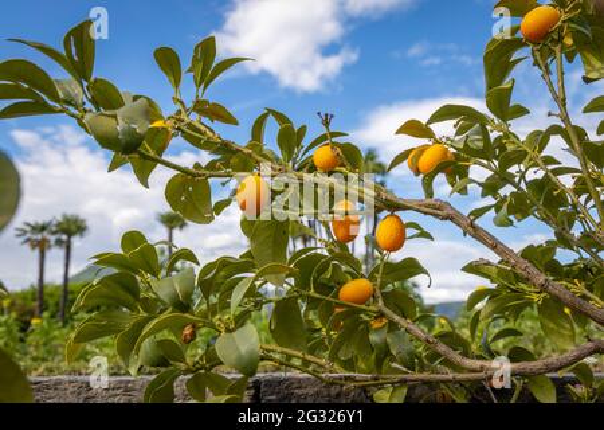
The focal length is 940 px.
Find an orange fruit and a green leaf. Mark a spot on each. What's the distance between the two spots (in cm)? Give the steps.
Orange fruit: pixel (540, 23), depth ≈ 89.8 cm
Green leaf: pixel (51, 55), depth ≈ 79.8 cm
Offset in the image plane ≈ 44.1 cm
Depth offset = 89.8 - 79.8 = 10.0 cm
Total distance = sqrt(offset in the image plane^2 + depth offset^2) = sqrt(44.1^2 + 10.0^2) = 45.2 cm
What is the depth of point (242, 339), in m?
0.758
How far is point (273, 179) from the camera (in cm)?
88.6
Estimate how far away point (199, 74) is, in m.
0.911
